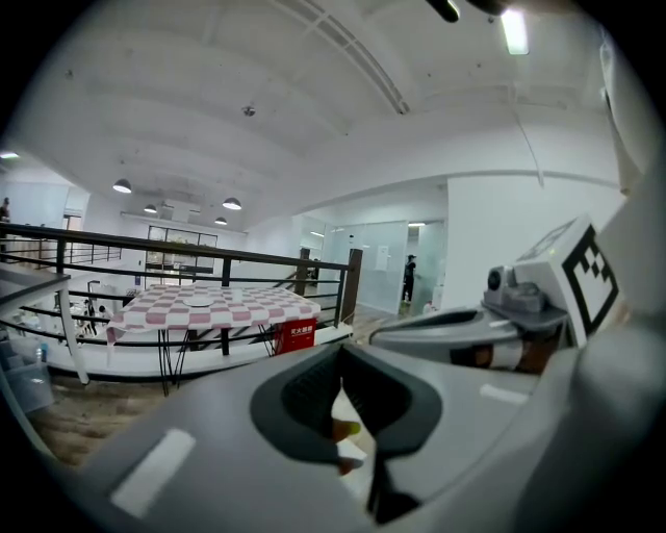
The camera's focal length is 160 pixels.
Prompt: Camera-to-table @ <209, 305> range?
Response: About 62 centimetres

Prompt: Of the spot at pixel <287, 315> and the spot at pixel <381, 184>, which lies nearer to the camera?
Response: The spot at pixel <287, 315>

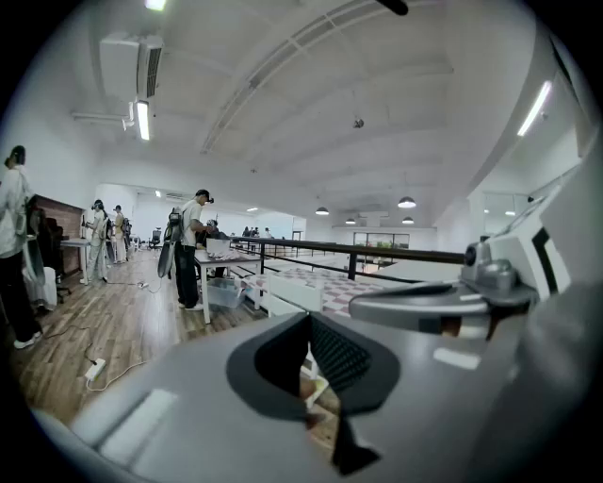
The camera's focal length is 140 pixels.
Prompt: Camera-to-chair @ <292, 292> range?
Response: About 65 centimetres

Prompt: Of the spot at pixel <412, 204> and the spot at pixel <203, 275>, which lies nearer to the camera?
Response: The spot at pixel <203, 275>

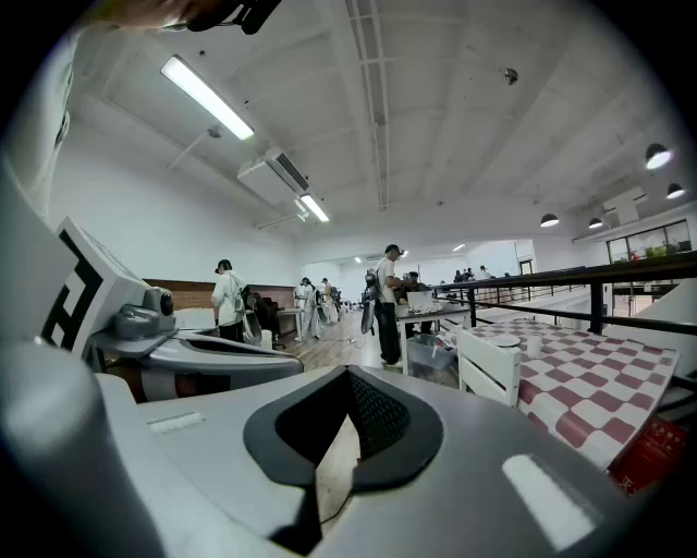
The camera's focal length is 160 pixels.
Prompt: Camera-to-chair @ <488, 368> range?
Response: About 39 centimetres

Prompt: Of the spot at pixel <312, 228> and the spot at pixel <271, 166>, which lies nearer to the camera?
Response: The spot at pixel <271, 166>

